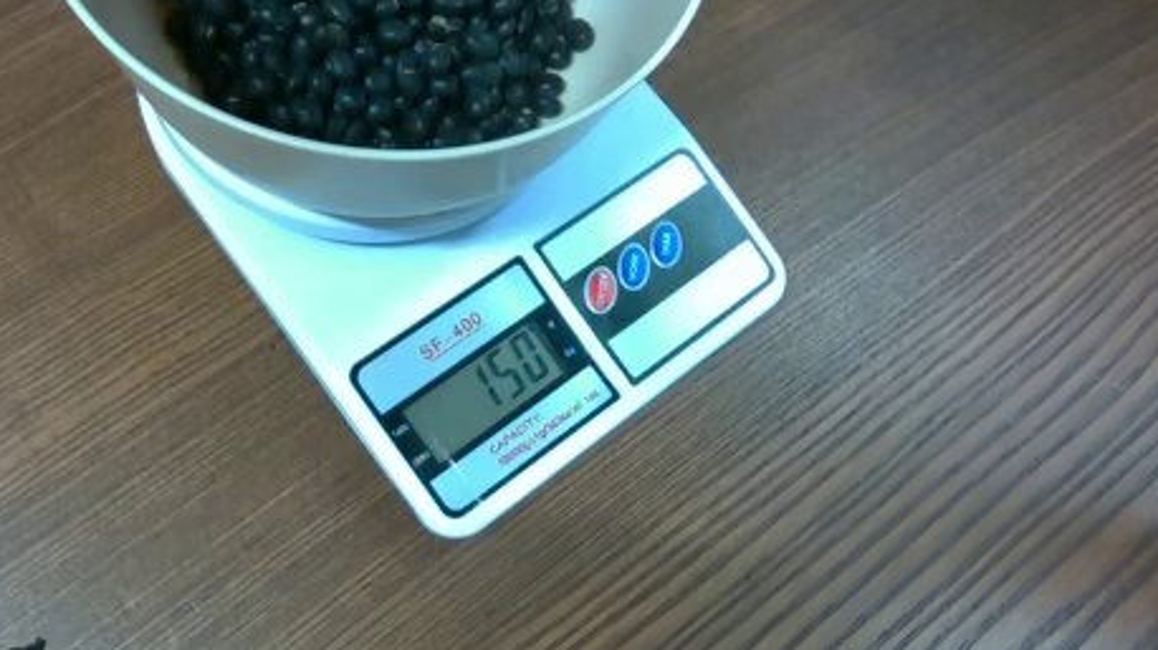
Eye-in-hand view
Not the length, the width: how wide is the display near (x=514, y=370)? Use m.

I'd estimate 0.019 m.

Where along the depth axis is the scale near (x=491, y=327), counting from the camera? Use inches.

Around 10.0 in.

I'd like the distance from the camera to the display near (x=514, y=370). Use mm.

It's 254 mm away.

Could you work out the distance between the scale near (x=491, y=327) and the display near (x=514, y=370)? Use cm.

Roughly 1.5 cm in a straight line.

